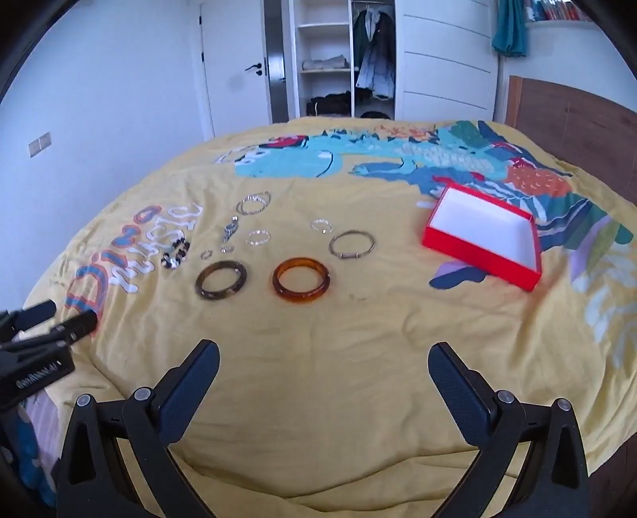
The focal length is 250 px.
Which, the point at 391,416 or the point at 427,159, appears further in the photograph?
the point at 427,159

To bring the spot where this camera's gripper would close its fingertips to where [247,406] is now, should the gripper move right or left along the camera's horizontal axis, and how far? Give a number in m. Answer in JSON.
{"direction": "left", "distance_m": 0.079}

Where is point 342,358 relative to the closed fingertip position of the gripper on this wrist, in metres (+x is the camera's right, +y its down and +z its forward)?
(0.019, 0.056, 0.124)

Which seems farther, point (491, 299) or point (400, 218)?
point (400, 218)

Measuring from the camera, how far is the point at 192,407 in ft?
0.234

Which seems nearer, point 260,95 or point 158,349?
point 158,349

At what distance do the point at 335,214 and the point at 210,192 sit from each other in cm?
35.5

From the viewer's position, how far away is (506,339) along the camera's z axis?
0.242 meters

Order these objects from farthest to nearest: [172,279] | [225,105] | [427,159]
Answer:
[225,105]
[427,159]
[172,279]

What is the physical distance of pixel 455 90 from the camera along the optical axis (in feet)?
3.660

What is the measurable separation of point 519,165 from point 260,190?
832mm

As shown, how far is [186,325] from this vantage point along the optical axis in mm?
285

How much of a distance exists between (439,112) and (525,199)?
3.916ft

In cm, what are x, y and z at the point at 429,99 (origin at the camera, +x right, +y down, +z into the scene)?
(69.1, -113.5, 120.8)

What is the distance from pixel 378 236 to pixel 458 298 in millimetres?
169

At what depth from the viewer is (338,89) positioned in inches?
60.91

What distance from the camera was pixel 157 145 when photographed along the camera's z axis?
1.449 meters

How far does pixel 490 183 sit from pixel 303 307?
2.077ft

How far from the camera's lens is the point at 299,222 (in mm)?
449

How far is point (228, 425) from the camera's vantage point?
0.650ft

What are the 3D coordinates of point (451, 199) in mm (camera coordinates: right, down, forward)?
(279, -158, 471)

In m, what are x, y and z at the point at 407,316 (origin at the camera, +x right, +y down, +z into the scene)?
(0.101, 0.055, 0.285)

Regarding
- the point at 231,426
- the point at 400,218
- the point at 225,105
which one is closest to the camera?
the point at 231,426

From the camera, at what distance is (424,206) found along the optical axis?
18.18 inches

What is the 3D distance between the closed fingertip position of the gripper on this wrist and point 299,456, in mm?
146

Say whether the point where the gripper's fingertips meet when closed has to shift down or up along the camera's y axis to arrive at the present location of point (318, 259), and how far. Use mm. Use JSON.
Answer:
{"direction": "up", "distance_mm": 55}

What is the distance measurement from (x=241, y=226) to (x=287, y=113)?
1886 millimetres
